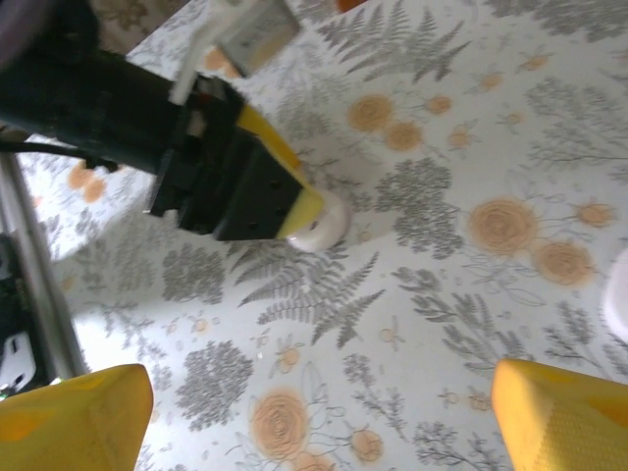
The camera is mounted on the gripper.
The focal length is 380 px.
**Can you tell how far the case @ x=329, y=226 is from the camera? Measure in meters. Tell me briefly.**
0.274 m.

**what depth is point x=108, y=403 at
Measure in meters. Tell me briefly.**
Close to 0.077 m.

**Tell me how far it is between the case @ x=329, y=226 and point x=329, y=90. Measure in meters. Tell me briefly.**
They're about 0.153 m apart.

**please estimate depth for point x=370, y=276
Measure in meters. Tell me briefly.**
It's roughly 0.269 m from the lens.

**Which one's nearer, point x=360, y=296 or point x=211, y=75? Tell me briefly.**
Pretty sure it's point x=360, y=296.

